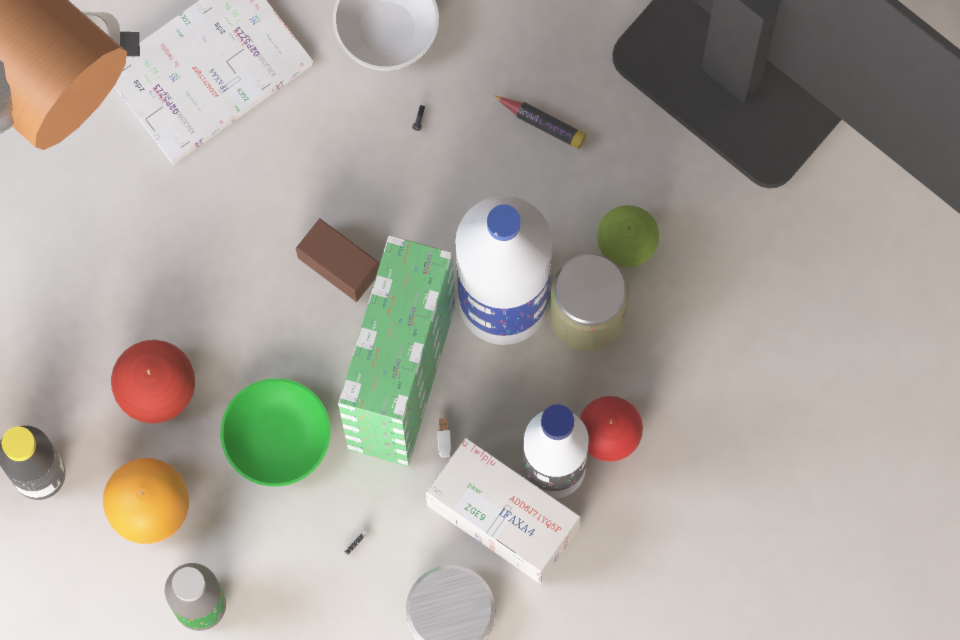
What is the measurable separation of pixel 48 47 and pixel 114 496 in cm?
67.2

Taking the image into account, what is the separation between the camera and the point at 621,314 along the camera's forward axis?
345.9 cm

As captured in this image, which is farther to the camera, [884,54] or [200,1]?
[200,1]

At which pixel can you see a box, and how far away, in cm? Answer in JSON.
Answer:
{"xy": [398, 350], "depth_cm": 332.2}

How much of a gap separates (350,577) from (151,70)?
0.541m

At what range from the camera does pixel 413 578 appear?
3.500m

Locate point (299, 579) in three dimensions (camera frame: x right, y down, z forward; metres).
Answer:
(-0.173, 0.249, 3.500)

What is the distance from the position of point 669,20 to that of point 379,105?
299 mm

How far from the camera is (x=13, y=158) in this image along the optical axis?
11.798ft

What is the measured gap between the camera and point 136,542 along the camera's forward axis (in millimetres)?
3472

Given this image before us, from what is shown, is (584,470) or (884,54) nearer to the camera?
(884,54)

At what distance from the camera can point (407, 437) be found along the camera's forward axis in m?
3.416

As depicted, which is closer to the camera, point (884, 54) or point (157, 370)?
point (884, 54)

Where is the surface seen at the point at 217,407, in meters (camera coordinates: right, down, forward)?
(-0.254, 0.085, 3.538)

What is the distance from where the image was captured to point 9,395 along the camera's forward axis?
354.2 centimetres

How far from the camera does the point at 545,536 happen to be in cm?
343.6

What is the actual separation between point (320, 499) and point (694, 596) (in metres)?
0.371

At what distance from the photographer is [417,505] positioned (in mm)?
3516

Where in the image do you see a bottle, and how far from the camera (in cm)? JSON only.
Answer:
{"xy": [555, 451], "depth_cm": 335.0}
